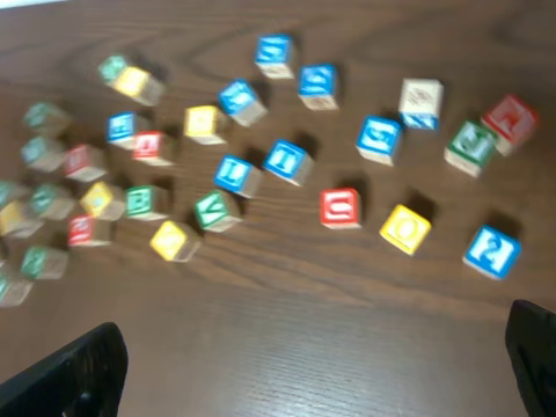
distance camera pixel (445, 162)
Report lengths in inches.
Looks like 12.7 in.
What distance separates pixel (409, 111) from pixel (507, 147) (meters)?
Close to 0.084 m.
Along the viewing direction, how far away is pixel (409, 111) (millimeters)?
The depth is 311 mm.
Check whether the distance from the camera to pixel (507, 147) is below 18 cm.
No.
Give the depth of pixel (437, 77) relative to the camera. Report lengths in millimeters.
The depth is 338 mm.
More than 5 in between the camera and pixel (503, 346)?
Yes.
